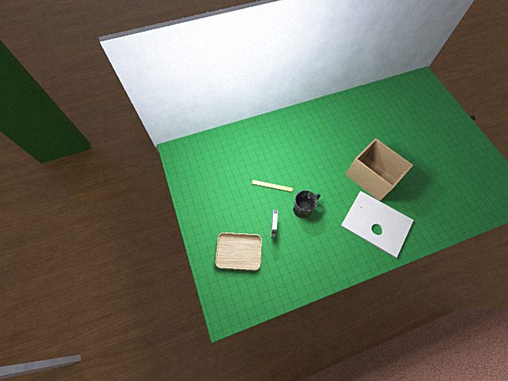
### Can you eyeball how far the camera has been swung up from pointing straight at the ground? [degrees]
25

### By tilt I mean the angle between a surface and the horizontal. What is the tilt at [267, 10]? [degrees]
90

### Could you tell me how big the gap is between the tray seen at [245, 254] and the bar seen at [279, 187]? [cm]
20.0

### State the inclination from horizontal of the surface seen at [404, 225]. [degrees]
0

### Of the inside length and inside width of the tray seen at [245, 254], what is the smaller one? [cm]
11.9

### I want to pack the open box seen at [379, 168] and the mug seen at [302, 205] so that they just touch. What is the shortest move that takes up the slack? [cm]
16.7

